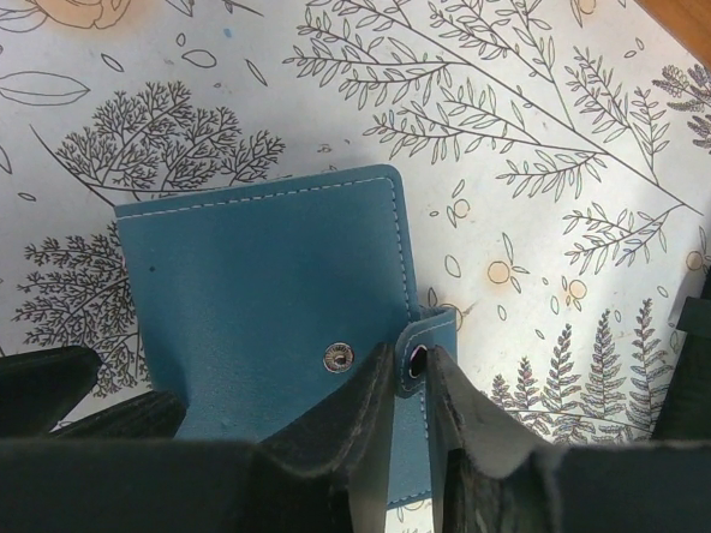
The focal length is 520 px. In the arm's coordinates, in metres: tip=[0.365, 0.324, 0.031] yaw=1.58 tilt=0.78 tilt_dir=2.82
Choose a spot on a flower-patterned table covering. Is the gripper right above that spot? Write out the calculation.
Flower-patterned table covering: at (599, 177)
Going straight down, the gripper lands at: (409, 357)
Gap right in the picture ≈ 0.080 m
Gap up in the picture ≈ 0.054 m
Picture right, in the arm's axes = (cos(yaw), sin(yaw)) = (cos(1.58), sin(1.58)) = (-0.009, 1.000)
Picture up, in the arm's axes = (-sin(yaw), cos(yaw)) = (-1.000, -0.009)
Move = gap right × picture right + gap up × picture up = 0.080 × (-0.009, 1.000) + 0.054 × (-1.000, -0.009) = (-0.055, 0.080) m
New position = tip + move = (0.365, 0.324) + (-0.055, 0.080) = (0.310, 0.404) m
Length of the move = √((-0.055)² + 0.080²) = 0.097 m
Lined up (within 0.02 m)? 0.097 ≥ 0.02, so no
